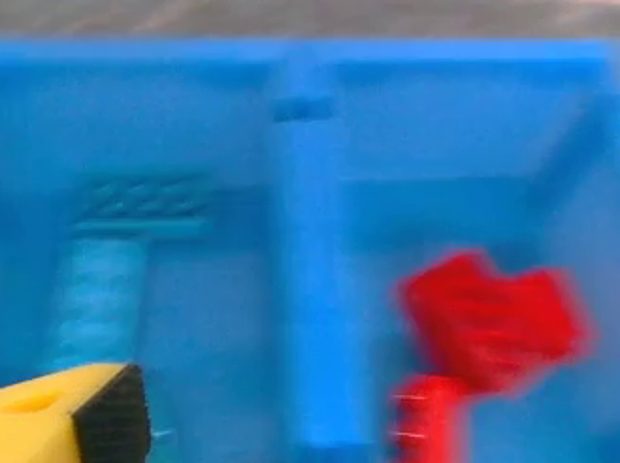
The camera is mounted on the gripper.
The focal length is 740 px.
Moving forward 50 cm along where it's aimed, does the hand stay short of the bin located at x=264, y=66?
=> No.
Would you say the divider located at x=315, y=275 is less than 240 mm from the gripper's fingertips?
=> Yes.
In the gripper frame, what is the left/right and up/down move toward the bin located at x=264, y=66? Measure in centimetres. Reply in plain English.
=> To line the gripper up with the bin located at x=264, y=66 in its own frame, it should move 5.6 cm to the left and 4.3 cm down.
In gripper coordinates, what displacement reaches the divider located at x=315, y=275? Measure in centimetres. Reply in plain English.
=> The fingertips will meet the divider located at x=315, y=275 after a gripper-frame move of 2.8 cm to the left, 9.3 cm down and 14.8 cm forward.
